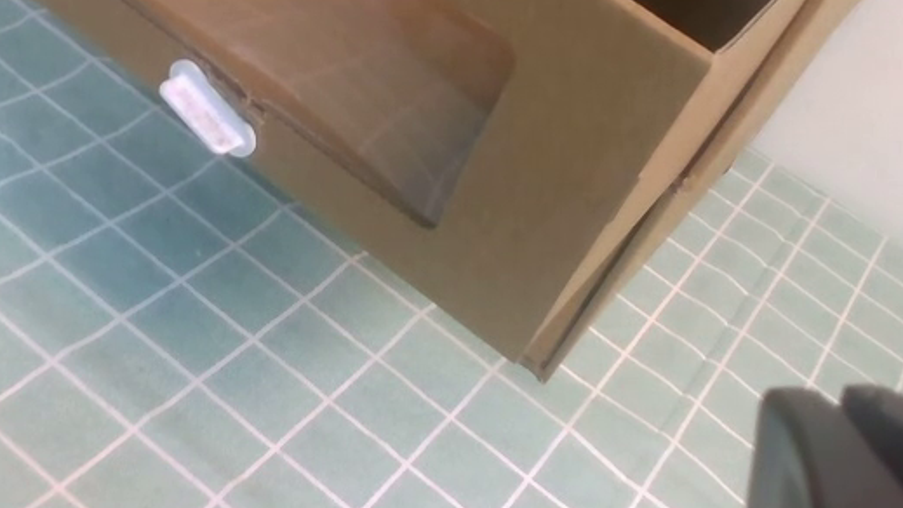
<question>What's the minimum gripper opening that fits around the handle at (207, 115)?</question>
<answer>approx. 0.016 m</answer>
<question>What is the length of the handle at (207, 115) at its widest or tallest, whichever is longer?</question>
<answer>approx. 0.038 m</answer>
